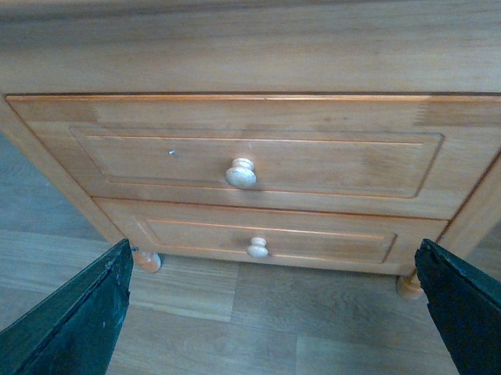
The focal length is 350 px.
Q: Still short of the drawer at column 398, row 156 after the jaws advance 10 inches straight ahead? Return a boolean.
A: False
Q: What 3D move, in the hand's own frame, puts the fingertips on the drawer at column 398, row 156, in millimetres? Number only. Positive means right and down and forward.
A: (108, 49, 149)
